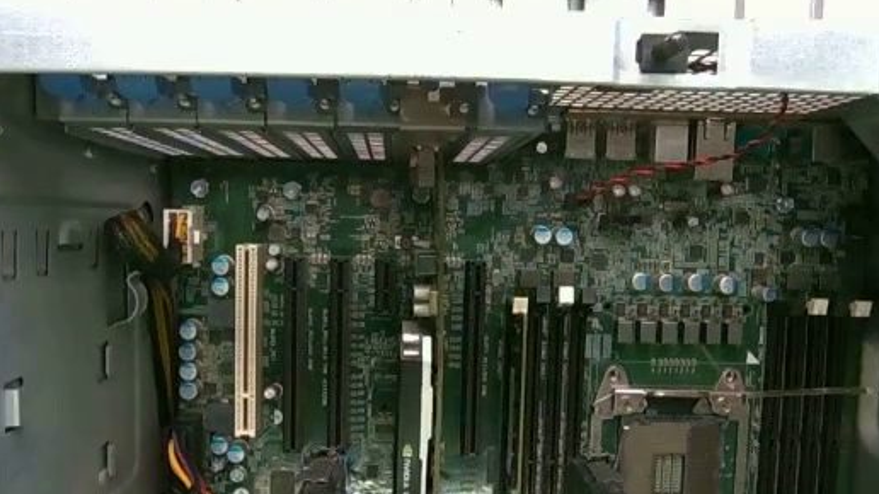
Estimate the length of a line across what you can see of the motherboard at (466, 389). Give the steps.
Physical size ≈ 27.3 cm
Opposite edges: (181, 399), (771, 379)
Size in the image = sqrt((771 - 181)^2 + (399 - 379)^2) = 590 px
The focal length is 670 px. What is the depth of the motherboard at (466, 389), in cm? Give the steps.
Distance from the camera = focal length * physical size / size in the image = 670 * 27.3 / 590 = 31.0 cm
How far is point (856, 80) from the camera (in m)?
0.158
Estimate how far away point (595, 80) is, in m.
0.157
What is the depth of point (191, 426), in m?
0.292
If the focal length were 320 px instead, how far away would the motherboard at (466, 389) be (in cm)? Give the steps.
Distance from the camera = focal length * physical size / size in the image = 320 * 27.3 / 590 = 14.8 cm
